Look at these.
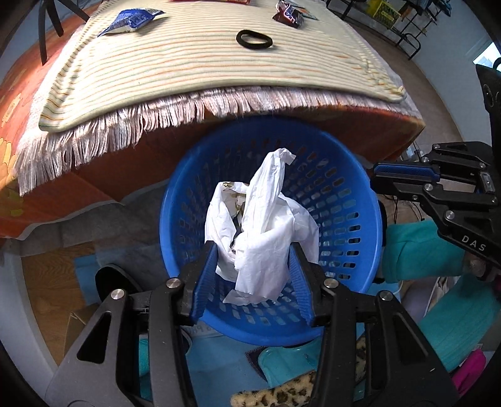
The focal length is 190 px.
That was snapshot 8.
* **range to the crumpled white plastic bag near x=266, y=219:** 12 centimetres
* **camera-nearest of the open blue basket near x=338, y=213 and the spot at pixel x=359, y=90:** the spot at pixel x=359, y=90
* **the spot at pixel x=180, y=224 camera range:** 18 centimetres
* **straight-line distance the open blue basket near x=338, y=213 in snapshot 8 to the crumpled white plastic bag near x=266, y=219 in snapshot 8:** 20 centimetres
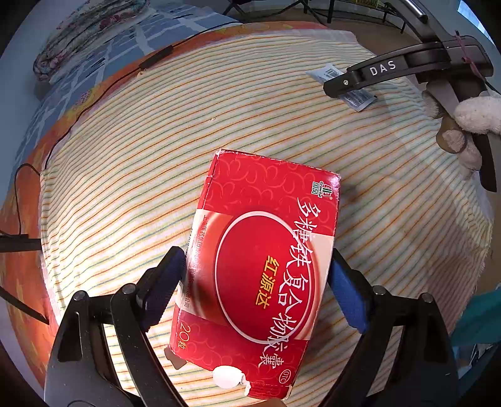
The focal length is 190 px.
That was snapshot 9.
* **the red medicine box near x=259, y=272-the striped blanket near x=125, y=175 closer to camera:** the red medicine box
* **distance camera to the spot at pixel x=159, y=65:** 20 centimetres
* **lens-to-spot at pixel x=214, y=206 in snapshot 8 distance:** 12 centimetres
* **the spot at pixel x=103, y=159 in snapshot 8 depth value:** 12 centimetres
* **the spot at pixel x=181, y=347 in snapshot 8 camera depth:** 4 centimetres
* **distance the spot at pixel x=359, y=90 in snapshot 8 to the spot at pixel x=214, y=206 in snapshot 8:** 22 centimetres
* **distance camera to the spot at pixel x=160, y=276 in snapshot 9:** 8 centimetres
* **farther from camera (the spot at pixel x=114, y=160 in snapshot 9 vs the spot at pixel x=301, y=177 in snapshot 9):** the spot at pixel x=114, y=160 in snapshot 9
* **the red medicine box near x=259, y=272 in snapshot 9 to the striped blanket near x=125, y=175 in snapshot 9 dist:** 15 centimetres
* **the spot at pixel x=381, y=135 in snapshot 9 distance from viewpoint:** 16 centimetres
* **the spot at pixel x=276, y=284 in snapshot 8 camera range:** 11 centimetres
